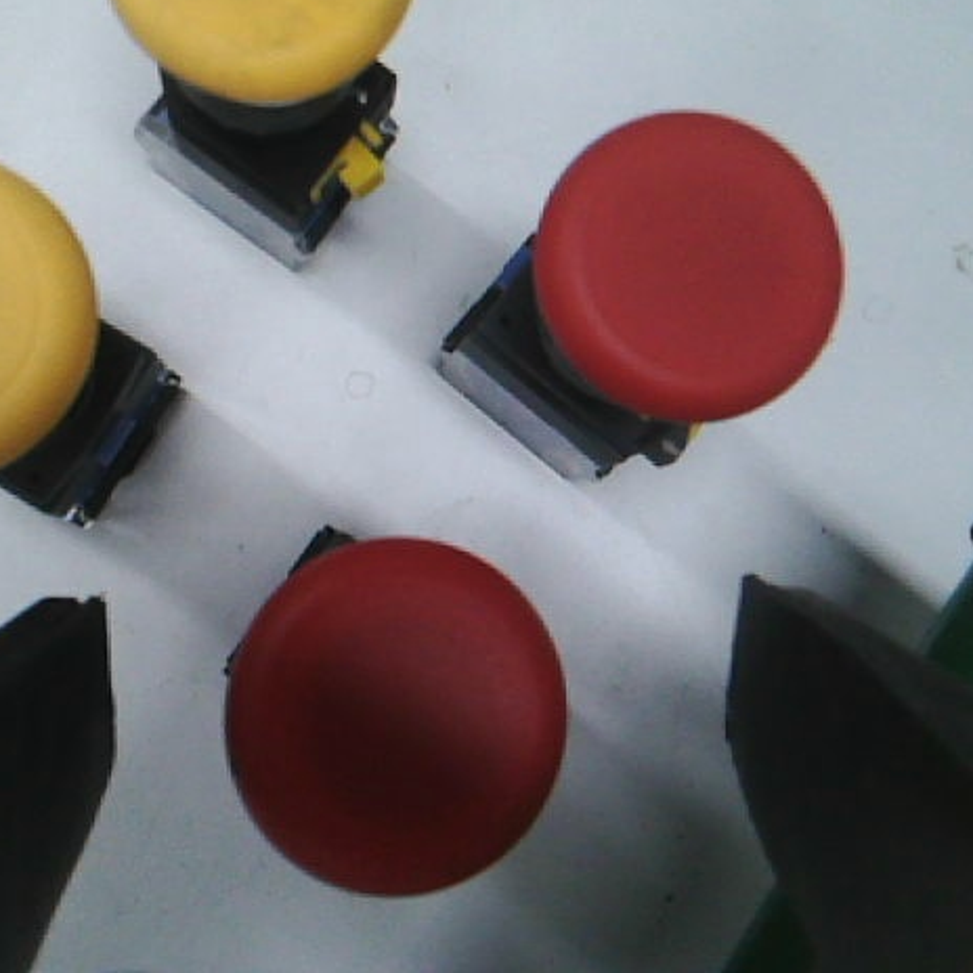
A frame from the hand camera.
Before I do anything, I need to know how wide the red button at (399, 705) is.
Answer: 0.039 metres
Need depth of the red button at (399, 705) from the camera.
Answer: 0.116 metres
